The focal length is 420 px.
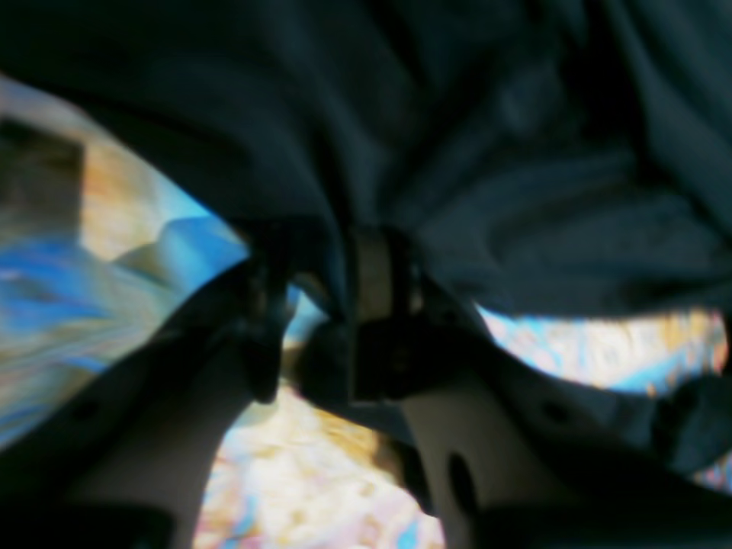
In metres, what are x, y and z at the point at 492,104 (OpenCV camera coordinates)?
(0.046, -0.063, 0.159)

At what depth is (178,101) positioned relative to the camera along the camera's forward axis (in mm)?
114

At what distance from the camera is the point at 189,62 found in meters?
0.114

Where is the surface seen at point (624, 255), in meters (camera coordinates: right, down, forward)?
(0.119, -0.009, 0.202)

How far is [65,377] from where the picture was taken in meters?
0.127

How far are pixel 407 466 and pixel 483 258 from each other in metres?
0.102

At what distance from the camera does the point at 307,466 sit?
6.79 inches

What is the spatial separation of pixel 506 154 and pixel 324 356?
10.5 cm

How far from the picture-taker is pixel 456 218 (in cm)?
16.3

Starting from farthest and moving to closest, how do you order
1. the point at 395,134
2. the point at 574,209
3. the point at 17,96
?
the point at 574,209, the point at 395,134, the point at 17,96

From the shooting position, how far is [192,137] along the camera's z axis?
0.118 metres

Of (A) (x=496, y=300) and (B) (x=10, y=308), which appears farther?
(A) (x=496, y=300)

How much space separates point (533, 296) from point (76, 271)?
0.176 m

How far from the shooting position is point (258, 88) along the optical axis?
12.3 cm

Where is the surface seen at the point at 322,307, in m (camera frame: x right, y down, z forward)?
(-0.016, 0.012, 0.146)

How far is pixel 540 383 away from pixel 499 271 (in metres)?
0.111

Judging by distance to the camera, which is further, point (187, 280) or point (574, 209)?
point (574, 209)

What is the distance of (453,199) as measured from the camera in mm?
161

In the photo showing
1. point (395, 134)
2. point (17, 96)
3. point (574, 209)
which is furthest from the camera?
point (574, 209)

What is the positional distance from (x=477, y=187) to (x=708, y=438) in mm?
215

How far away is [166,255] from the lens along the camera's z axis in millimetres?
133

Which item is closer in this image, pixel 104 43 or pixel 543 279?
pixel 104 43

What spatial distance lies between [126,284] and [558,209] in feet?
0.559
